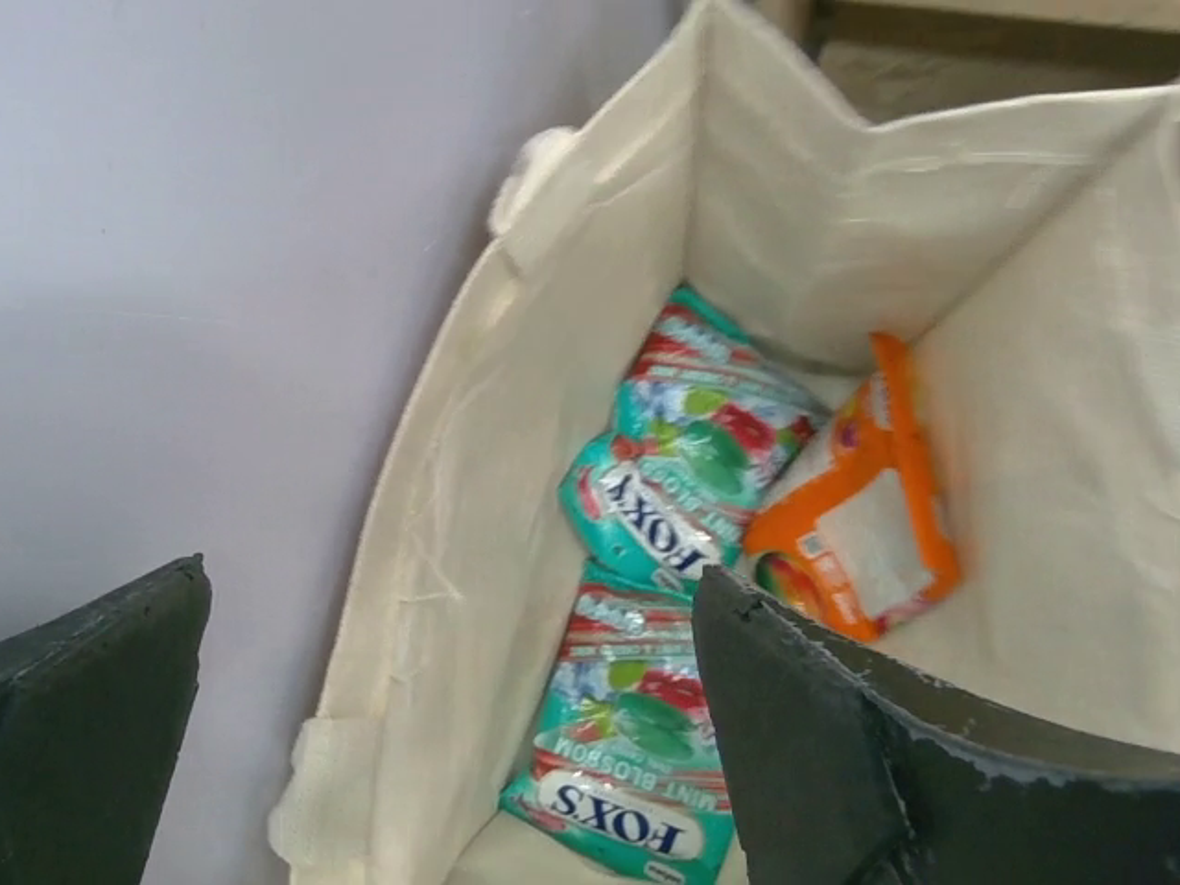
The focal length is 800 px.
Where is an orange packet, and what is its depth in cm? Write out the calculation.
Position in the image: (847, 544)
Opposite edges: (806, 447), (954, 547)
Size in pixels = sqrt((954 - 806)^2 + (547 - 447)^2) = 179 px
Actual size ≈ 8.1 cm
Distance = focal length * actual size / size in pixels = 800 * 8.1 / 179 = 36.2 cm
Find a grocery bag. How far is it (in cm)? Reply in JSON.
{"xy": [972, 231], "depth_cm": 25.9}
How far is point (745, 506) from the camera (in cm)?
39.5
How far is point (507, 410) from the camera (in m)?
0.309
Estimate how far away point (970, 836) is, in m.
0.065
